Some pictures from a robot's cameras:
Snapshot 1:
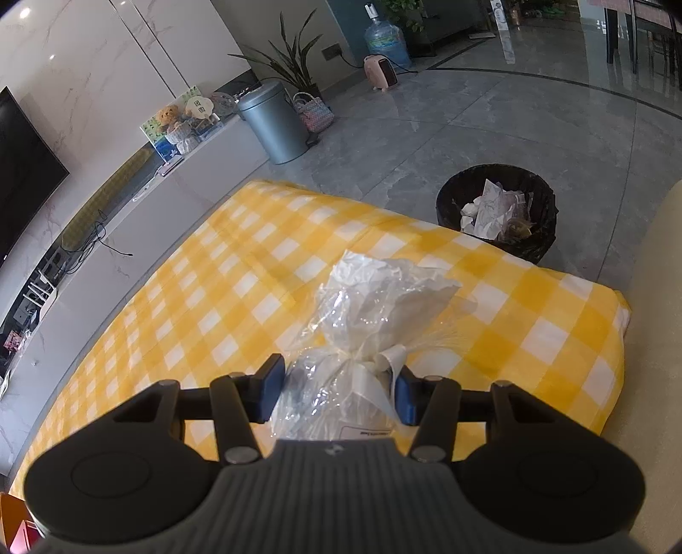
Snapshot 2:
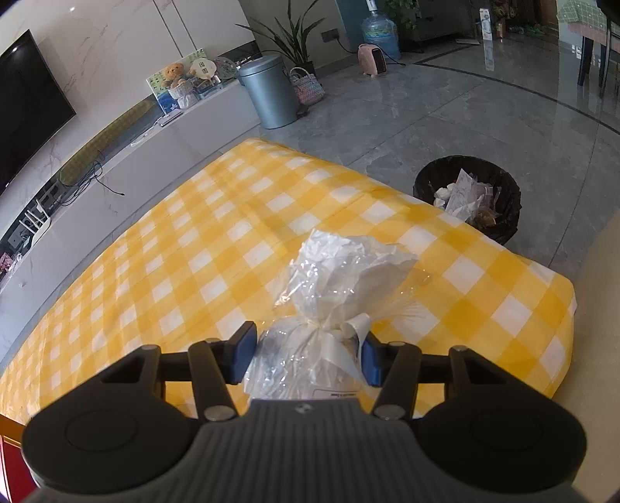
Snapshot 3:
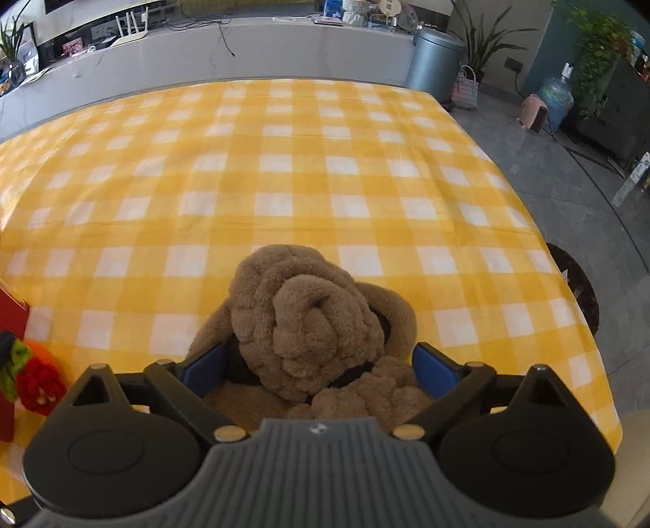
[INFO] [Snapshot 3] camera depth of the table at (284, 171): 0.8 ft
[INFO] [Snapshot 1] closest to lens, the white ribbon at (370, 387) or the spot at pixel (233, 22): the white ribbon at (370, 387)
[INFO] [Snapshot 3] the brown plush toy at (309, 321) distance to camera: 0.4 ft
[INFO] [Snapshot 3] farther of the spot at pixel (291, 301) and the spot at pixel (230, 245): the spot at pixel (230, 245)
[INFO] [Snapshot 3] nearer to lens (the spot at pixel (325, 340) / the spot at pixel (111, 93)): the spot at pixel (325, 340)
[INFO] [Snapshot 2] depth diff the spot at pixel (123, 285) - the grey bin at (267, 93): -3.1 ft
